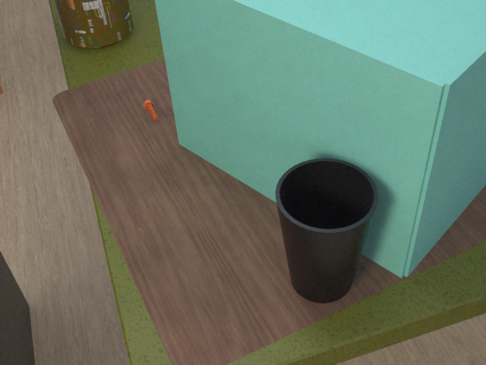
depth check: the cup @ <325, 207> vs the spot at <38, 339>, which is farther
spot at <38, 339>
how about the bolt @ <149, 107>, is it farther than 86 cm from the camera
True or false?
false
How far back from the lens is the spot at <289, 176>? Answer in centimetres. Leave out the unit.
46.0
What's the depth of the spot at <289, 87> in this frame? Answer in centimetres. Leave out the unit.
46.8
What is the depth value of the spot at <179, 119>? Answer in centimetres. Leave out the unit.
60.8
